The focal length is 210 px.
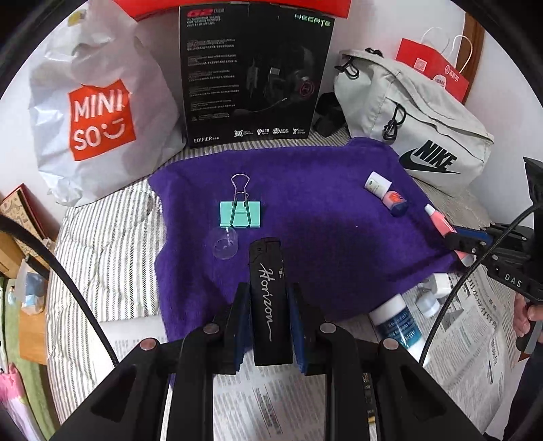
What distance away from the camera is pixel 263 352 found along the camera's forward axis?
0.100m

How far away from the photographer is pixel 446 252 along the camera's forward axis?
0.214 meters

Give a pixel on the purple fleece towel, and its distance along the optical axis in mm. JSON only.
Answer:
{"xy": [305, 190], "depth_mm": 258}

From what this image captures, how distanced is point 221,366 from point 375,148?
0.352 meters

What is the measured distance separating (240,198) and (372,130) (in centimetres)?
24.8

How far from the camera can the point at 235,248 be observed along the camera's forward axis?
20.2 cm

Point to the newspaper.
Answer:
(475, 339)

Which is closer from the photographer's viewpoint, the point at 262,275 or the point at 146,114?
the point at 262,275

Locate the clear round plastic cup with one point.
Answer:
(224, 247)

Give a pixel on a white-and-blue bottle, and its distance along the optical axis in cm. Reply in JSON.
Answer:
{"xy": [397, 322], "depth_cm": 14.1}

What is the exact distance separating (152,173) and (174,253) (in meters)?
0.177

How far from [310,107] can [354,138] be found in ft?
0.297

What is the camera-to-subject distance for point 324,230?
225 mm

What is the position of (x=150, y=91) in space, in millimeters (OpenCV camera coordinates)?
(-130, -160, 163)

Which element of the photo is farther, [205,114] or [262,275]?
[205,114]

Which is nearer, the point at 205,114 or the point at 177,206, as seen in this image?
the point at 177,206

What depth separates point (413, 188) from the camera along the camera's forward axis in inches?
9.99

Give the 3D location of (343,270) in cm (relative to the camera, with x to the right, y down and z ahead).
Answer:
(7.6, 3.5, 19.8)

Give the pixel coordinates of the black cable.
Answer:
(451, 298)

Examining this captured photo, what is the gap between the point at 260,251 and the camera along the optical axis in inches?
5.14

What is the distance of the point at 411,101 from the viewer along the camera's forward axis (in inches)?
9.11

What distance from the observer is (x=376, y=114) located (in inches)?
10.26
